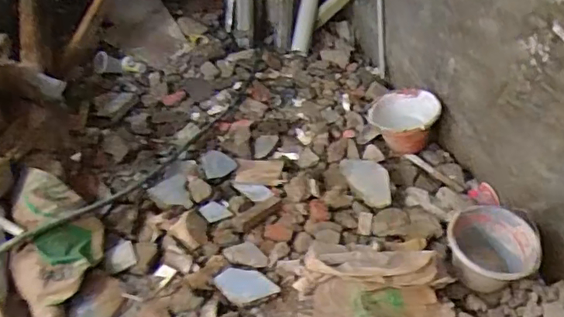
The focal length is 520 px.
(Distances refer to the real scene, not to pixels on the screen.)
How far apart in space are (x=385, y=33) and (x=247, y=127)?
0.94 meters

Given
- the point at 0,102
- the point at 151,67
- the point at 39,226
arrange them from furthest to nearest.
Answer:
the point at 151,67
the point at 0,102
the point at 39,226

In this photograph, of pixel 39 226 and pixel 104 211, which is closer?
pixel 39 226

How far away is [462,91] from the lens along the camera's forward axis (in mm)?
2044

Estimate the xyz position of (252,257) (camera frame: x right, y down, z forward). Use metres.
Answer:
(-0.095, 0.316, 1.673)

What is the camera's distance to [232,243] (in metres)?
1.71

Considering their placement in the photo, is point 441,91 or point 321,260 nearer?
point 321,260

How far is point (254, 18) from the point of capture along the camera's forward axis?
286.1 cm

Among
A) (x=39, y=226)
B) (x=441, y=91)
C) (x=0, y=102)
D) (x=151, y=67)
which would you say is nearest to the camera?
(x=39, y=226)

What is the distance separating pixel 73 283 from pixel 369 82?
165.8 centimetres

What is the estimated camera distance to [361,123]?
229.1cm

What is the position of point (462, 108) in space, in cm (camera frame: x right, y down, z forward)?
(71.3, -19.8, 205.3)

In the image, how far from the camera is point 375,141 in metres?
2.22

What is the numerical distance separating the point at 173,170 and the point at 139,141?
0.737 ft

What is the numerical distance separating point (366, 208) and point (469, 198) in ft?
1.37

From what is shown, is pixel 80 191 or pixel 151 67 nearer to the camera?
pixel 80 191

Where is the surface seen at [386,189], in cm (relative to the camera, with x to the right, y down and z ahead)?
(38.4, 11.4, 192.2)

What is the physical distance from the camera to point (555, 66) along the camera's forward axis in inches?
61.07

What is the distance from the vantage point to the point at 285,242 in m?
1.74

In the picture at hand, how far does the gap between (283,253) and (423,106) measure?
918 mm

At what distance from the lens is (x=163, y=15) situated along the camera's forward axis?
8.985 feet

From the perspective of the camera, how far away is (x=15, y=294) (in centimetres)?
142.6

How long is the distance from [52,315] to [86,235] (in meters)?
0.28
